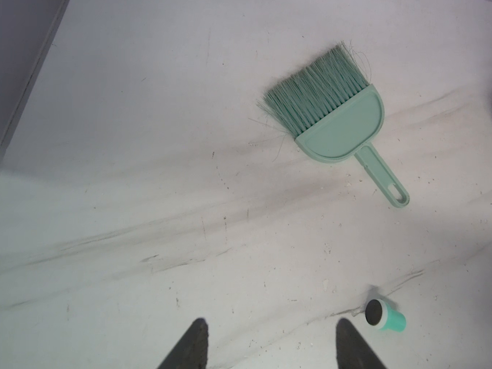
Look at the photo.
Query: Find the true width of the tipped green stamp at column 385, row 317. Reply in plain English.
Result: The physical width of the tipped green stamp at column 385, row 317 comes out to 2.5 centimeters.
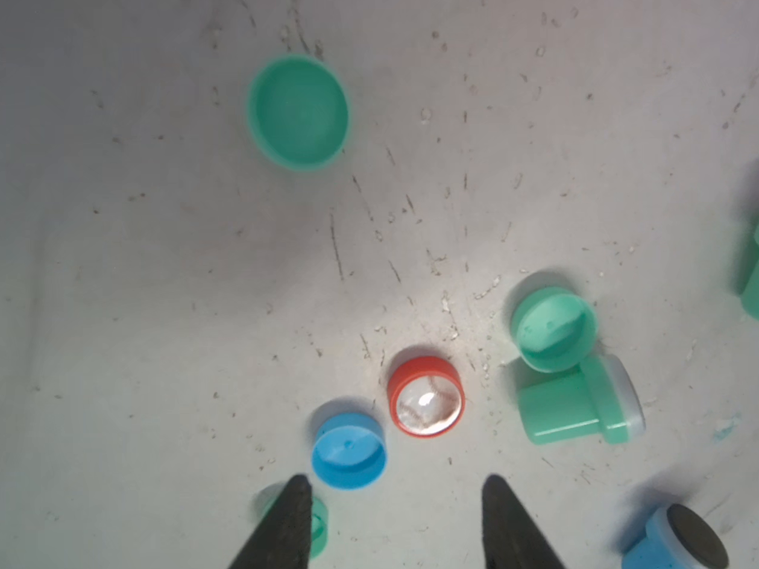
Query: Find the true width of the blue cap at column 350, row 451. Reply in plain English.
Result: The physical width of the blue cap at column 350, row 451 comes out to 2.7 centimeters.
